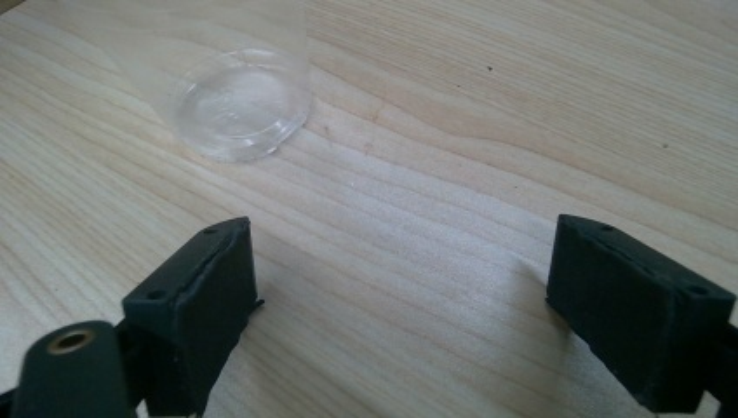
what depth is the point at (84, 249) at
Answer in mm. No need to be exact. Around 108 millimeters
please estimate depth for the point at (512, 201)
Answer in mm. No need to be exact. Around 117 millimeters
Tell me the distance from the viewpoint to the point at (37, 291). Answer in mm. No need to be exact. Around 102 millimeters
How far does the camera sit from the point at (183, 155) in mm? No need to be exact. Around 125 millimeters
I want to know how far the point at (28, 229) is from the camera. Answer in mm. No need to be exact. Around 112 millimeters
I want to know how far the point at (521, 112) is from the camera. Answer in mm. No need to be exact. Around 134 millimeters
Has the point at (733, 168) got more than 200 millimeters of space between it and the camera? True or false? False
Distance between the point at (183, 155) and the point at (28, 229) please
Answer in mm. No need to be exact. Around 48 millimeters
